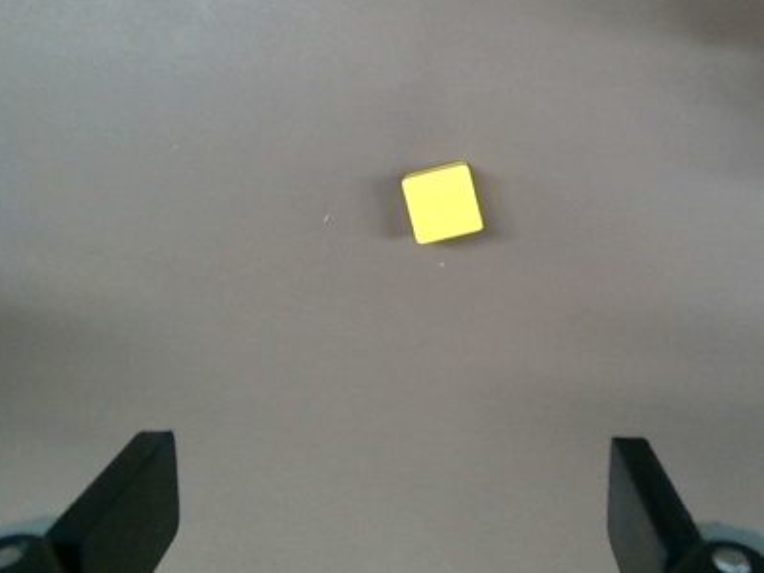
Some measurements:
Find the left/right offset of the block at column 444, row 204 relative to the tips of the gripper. 0.012 m right.
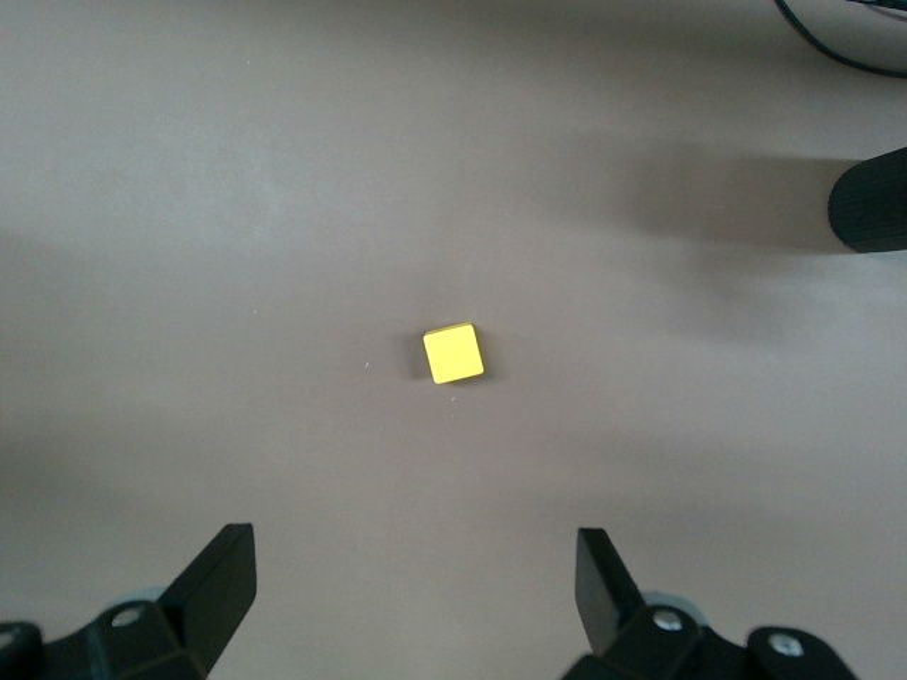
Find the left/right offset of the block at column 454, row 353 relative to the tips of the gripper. 0.012 m right.
